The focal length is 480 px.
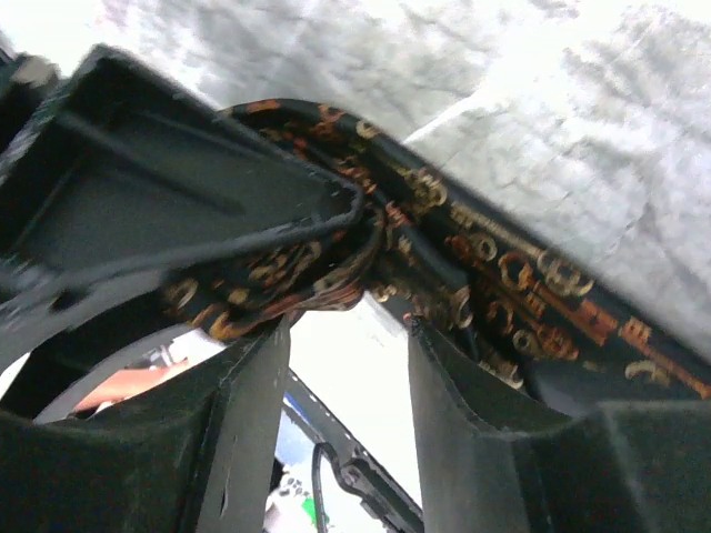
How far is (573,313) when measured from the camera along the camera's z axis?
11.0cm

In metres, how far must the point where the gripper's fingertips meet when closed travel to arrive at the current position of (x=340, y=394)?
0.176

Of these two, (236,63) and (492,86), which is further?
(236,63)

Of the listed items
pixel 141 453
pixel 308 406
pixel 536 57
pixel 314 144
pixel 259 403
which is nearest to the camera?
pixel 141 453

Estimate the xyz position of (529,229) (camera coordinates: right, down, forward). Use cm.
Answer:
(4.1, -0.9, 11.3)

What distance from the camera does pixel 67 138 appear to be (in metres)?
0.119

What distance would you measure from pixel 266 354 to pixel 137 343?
0.177 ft

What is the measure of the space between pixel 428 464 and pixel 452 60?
8.8cm

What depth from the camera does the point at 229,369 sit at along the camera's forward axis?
10.0 cm

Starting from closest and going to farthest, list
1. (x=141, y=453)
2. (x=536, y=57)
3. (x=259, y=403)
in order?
(x=141, y=453) → (x=536, y=57) → (x=259, y=403)

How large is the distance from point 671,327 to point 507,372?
46 millimetres

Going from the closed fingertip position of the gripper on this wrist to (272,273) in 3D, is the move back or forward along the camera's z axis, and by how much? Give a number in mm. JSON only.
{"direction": "back", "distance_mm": 22}

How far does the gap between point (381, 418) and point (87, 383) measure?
17.0cm

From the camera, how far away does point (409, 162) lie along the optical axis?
0.410 feet

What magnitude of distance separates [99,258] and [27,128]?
34mm

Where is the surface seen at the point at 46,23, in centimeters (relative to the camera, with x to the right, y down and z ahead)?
(-18.8, -14.8, 29.3)

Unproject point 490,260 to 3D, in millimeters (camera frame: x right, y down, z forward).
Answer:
(34, -2, 121)

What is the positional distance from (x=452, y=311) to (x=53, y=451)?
0.107 metres

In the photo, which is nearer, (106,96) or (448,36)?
(448,36)

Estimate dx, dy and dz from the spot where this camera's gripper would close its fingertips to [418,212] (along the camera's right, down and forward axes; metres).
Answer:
(0.020, -0.033, -0.017)

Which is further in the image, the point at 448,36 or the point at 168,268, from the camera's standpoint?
the point at 168,268

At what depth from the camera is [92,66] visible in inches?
4.76

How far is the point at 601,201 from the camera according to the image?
0.095 m

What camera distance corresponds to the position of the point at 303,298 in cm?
13.3

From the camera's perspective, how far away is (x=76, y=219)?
120 mm

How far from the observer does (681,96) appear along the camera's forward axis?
2.89 inches

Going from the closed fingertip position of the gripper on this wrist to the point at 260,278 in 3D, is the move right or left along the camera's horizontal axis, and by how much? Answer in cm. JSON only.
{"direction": "left", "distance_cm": 2.2}
